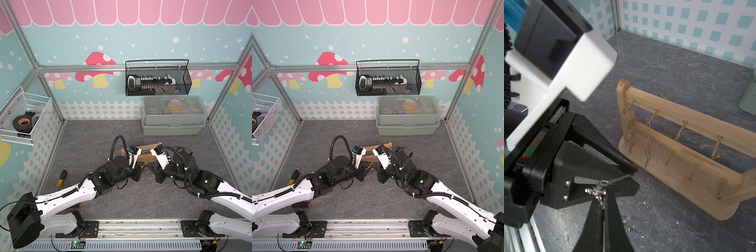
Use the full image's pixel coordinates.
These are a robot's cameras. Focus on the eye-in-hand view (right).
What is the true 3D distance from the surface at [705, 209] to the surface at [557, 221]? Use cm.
30.6
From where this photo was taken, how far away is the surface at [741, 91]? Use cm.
45.5
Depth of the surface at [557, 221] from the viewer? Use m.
0.299
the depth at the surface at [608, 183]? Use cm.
12.5
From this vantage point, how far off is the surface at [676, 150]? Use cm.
28.2
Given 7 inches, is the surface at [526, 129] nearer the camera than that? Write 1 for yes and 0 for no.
1
